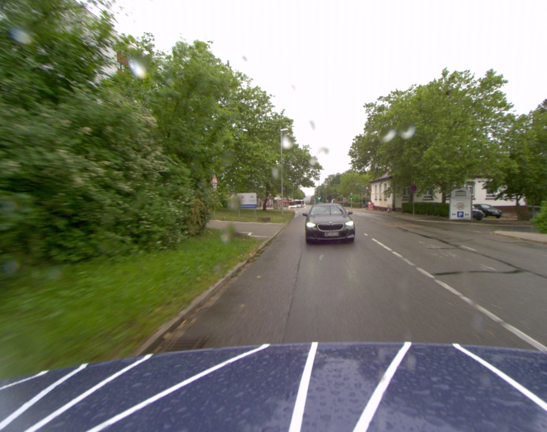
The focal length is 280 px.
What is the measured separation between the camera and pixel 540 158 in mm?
17500

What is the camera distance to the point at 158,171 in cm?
820

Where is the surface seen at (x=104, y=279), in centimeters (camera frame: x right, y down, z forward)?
(-287, 110, 543)

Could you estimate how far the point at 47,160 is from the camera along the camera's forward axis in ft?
18.0

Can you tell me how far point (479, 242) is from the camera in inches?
382

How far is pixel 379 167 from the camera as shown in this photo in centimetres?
2741

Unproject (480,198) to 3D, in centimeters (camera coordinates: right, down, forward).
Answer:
(2950, -250, 3480)

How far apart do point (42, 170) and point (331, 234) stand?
8230 millimetres

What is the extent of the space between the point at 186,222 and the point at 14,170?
4811 millimetres

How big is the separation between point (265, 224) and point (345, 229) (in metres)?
10.2

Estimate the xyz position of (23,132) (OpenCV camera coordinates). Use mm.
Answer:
(-4238, -1460, 5492)

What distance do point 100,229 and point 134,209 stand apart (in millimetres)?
1069

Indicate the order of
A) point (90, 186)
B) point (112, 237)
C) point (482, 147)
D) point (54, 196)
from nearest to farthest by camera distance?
point (54, 196), point (90, 186), point (112, 237), point (482, 147)

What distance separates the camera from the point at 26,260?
5733mm

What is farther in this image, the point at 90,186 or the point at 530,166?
the point at 530,166

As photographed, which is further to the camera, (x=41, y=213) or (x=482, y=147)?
(x=482, y=147)

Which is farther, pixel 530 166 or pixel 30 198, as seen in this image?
pixel 530 166

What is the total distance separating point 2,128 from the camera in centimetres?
520

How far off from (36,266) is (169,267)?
205 centimetres

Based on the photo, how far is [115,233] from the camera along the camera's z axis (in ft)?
24.8

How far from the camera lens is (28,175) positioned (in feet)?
15.7

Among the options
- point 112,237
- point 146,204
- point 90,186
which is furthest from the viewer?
point 146,204

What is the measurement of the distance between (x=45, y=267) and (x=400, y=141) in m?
22.9
